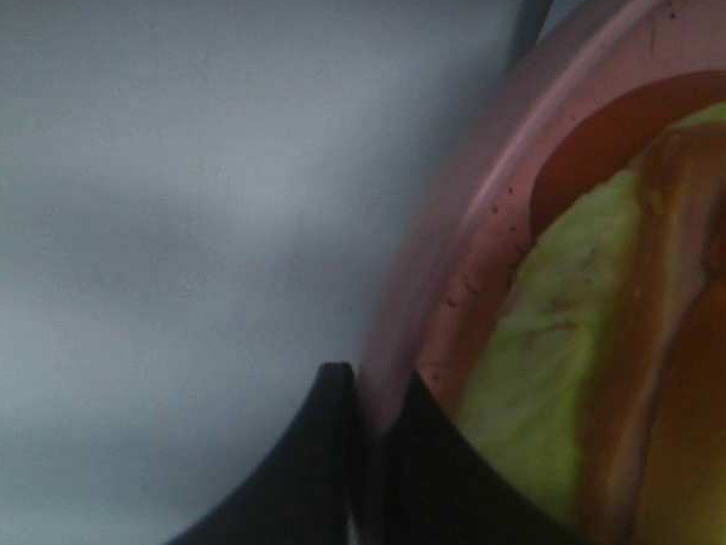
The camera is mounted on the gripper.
Which is nearest the camera out of the sandwich at (592, 346) and the spot at (259, 131)?

the sandwich at (592, 346)

the depth at the spot at (124, 355) (millimeters)?

190 mm

Along the viewing direction, how far away is the spot at (50, 216) (millimeters)?

172 mm

